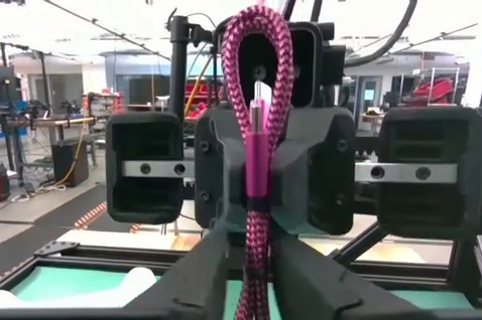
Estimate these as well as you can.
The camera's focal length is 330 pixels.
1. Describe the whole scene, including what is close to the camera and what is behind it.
A pink and dark patterned braided cord with a loop at the top hangs in front of black equipment that has silver metal strips on both sides. Below it is a green surface with a black frame, and the dark gripper fingers show at the bottom. Behind is a bright, cluttered workspace with cables, equipment and an orange cord.
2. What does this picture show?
It shows a pink braided cord held up close in front of black mechanical equipment in a busy workshop or lab.
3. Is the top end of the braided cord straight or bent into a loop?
Bent into a loop
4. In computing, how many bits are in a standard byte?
Eight
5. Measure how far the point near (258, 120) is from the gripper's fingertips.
4.0 centimeters.
